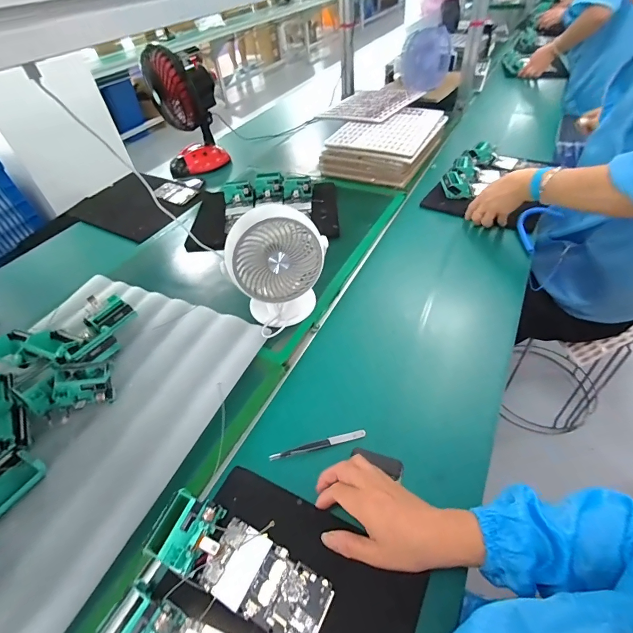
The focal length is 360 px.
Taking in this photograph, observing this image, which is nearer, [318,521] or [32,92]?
[318,521]

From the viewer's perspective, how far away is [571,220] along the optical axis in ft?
2.509

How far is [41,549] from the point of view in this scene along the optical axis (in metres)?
0.406

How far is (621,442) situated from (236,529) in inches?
62.05

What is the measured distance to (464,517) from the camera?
356mm

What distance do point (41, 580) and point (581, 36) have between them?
2.129m

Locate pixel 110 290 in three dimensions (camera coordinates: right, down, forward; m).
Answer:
(-0.379, -0.049, 0.662)

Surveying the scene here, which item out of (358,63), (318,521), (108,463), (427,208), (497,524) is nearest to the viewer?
(497,524)

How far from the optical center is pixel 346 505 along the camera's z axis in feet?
1.221

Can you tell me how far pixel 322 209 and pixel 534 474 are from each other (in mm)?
1123

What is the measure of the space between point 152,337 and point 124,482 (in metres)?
0.230

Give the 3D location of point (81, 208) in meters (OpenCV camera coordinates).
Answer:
(-0.656, -0.301, 1.003)

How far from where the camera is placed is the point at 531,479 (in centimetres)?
120.7

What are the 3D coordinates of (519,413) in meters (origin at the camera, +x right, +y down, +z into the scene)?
(0.704, 0.335, 1.246)

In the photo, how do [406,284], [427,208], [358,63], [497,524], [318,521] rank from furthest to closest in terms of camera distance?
[358,63] > [427,208] > [406,284] > [318,521] > [497,524]

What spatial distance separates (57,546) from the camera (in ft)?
1.349

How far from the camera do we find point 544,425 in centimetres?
121.7

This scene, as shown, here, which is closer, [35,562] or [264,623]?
[264,623]

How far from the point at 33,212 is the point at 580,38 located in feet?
7.157

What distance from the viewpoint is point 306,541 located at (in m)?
0.382

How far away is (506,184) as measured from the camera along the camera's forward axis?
71.9 cm

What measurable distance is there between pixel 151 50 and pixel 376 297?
871mm

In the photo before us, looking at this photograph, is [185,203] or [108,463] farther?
[185,203]
